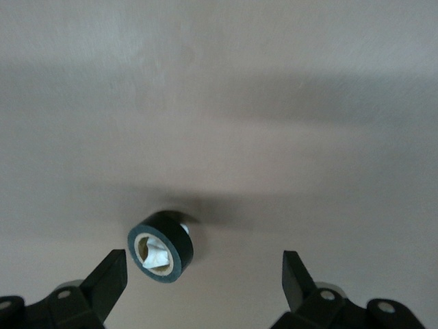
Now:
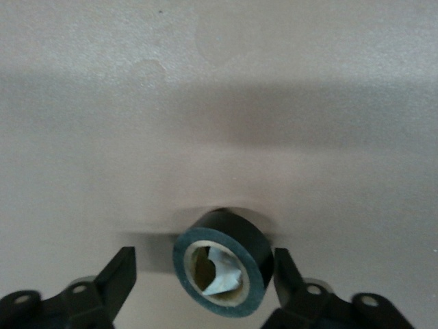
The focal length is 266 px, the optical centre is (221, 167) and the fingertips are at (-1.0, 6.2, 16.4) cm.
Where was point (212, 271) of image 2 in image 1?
[146, 251]
